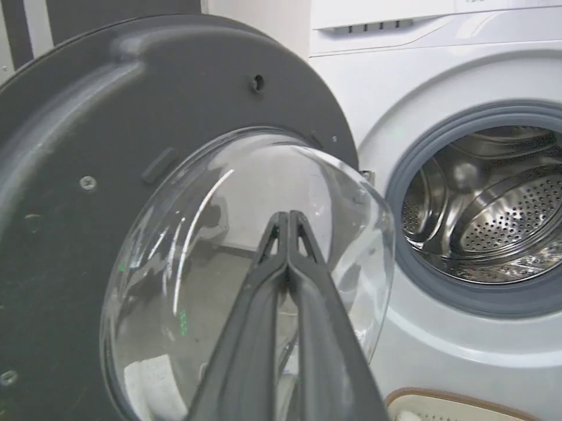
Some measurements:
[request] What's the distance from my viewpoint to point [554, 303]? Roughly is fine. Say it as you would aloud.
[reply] forty centimetres
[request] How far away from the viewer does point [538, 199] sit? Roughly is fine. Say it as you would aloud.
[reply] fifty-six centimetres
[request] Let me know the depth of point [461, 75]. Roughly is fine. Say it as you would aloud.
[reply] thirty-seven centimetres
